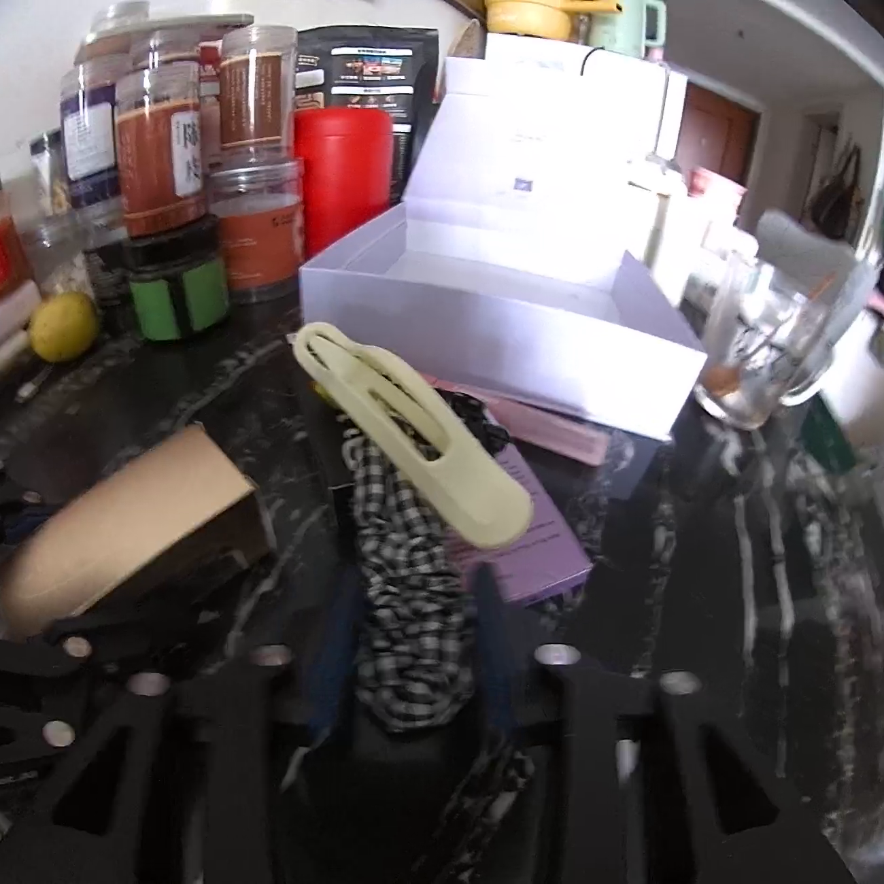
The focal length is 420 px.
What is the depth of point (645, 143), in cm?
67.6
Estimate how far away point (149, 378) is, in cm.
22.3
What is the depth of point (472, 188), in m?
0.342
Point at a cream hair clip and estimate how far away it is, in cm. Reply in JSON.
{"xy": [416, 462], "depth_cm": 11.5}
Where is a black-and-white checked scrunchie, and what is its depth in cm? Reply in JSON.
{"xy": [410, 584], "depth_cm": 11.4}
